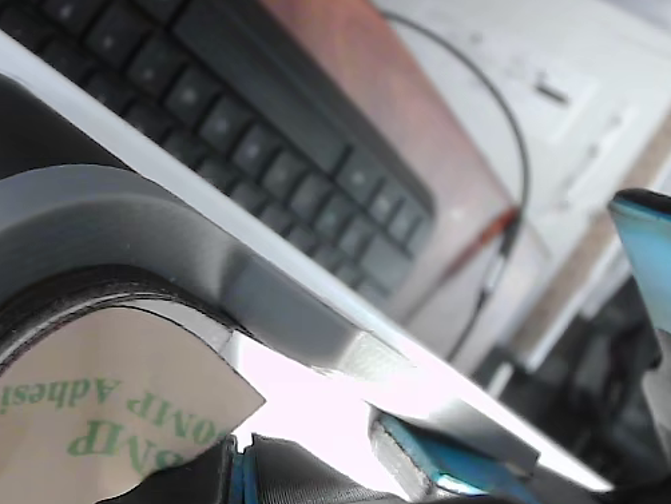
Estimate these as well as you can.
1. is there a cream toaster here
No
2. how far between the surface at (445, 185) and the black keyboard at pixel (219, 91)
11.8 inches
